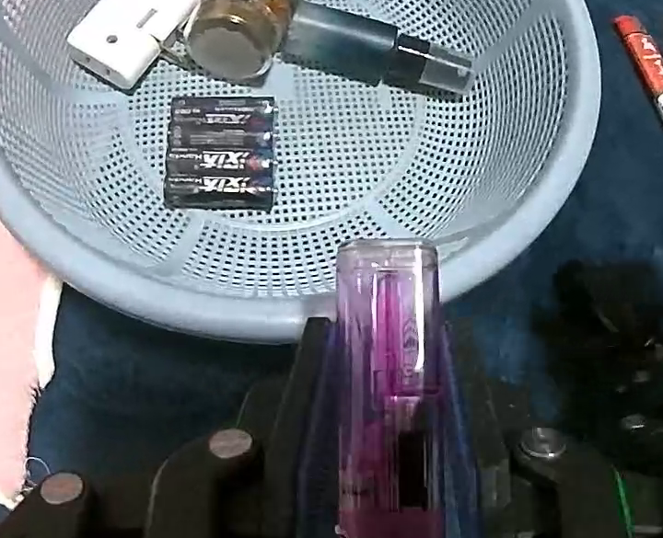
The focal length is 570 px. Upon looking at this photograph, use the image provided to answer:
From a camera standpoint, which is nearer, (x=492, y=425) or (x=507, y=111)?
(x=492, y=425)

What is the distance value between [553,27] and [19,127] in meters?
0.221

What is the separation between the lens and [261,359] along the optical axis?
225 millimetres

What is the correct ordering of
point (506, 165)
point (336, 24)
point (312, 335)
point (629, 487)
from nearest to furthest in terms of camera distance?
point (629, 487) < point (312, 335) < point (506, 165) < point (336, 24)

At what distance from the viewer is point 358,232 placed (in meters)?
0.244

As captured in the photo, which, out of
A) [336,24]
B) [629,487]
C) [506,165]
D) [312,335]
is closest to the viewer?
[629,487]

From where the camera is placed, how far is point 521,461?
77mm

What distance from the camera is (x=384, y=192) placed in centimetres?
25.0

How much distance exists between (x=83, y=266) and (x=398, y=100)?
173 millimetres

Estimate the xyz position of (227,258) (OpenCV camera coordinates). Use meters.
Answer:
(-0.043, -0.004, 0.232)

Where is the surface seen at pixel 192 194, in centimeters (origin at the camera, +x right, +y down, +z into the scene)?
(-5.7, -2.9, 22.6)

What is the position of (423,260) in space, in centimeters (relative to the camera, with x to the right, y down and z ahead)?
(2.0, -0.2, 12.0)

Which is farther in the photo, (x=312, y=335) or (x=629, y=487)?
(x=312, y=335)

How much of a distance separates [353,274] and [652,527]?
0.255 ft

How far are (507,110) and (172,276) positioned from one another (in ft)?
0.514

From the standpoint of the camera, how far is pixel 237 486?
0.080 m

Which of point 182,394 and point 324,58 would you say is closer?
point 182,394

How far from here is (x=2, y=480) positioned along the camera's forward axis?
0.205 m

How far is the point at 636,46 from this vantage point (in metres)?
0.284

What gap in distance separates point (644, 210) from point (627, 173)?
22mm

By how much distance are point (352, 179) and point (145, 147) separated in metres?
0.095

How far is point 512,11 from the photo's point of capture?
23.3 centimetres

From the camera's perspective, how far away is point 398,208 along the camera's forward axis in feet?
0.811
